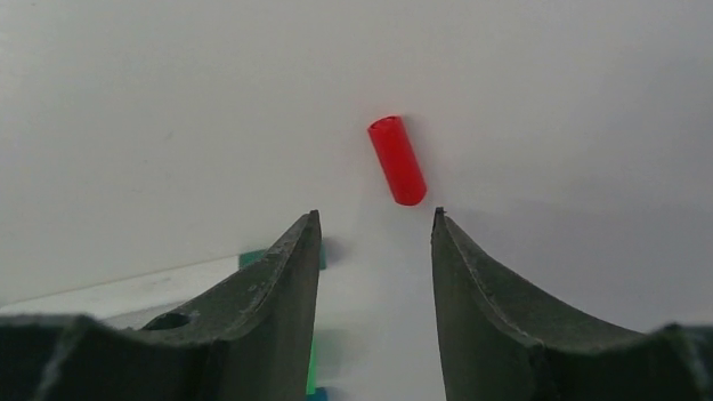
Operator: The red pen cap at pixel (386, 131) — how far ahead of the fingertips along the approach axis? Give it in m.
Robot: 0.034 metres
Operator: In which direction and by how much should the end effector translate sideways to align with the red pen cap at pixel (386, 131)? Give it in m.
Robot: right by 0.003 metres
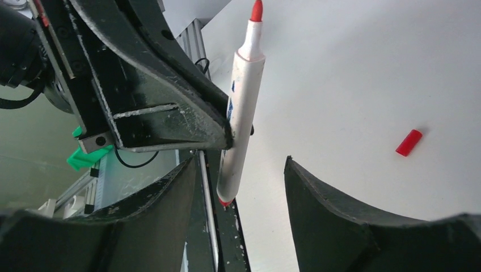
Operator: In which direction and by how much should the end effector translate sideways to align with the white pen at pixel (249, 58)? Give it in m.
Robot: right by 0.004 metres
